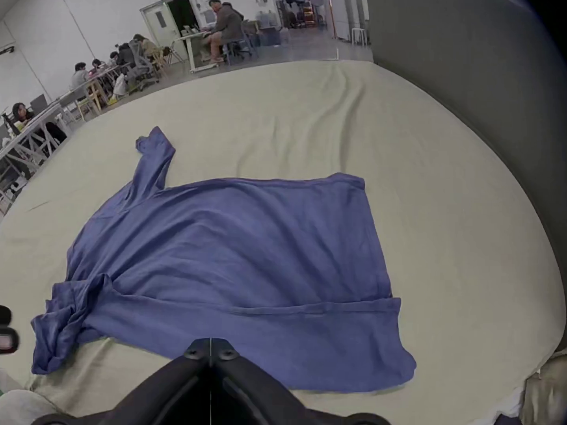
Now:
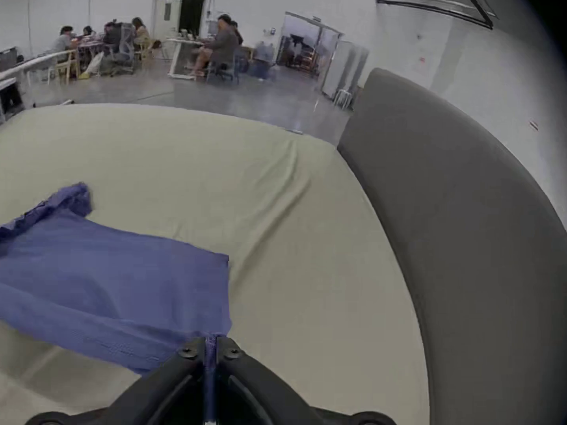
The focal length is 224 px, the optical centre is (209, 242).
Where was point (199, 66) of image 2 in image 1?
[216, 53]
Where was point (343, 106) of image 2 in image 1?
[362, 43]
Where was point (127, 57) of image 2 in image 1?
[147, 69]
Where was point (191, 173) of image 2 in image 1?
[262, 99]
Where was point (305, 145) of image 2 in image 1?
[346, 65]
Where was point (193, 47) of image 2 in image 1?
[201, 38]
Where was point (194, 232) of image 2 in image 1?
[289, 126]
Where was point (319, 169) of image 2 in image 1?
[368, 76]
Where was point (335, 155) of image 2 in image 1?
[375, 66]
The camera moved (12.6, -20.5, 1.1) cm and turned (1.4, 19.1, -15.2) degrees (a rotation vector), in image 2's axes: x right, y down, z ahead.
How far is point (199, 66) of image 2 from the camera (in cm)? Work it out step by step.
Match in image 1: (216, 53)
Lens distortion: too large to triangulate
Estimated depth ~ 321.1 cm
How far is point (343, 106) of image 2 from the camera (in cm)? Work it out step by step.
Match in image 1: (362, 43)
Lens distortion: too large to triangulate
Estimated depth ~ 446.4 cm
